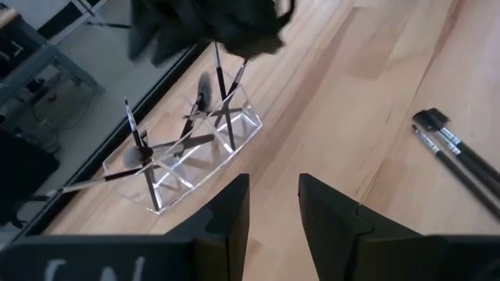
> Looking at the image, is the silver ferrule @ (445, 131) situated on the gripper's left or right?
Right
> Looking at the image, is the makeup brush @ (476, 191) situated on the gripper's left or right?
Right
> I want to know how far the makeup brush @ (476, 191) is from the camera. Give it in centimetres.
Approximately 21.5 centimeters
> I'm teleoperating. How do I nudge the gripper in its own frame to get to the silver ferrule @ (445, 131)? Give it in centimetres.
18.4 centimeters right, 2.0 centimeters down, 14.5 centimeters forward
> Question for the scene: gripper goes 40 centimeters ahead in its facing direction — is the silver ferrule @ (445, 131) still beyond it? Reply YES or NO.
NO
